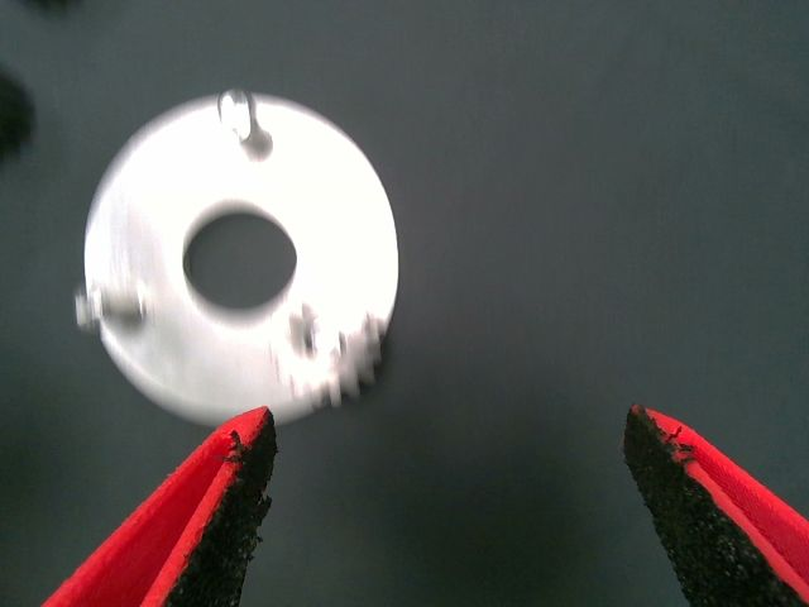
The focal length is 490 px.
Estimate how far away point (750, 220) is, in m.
0.21
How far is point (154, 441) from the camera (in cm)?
21.6
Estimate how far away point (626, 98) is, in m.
0.22
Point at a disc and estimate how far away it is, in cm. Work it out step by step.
Pixel: (239, 261)
Edge pixels: (87, 239), (397, 280)
Apparent size = sqrt((397 - 87)**2 + (280 - 239)**2) = 313 px
Physical size ~ 13.7 cm
Depth = focal length * physical size / apparent size = 490 * 13.7 / 313 = 21.4 cm
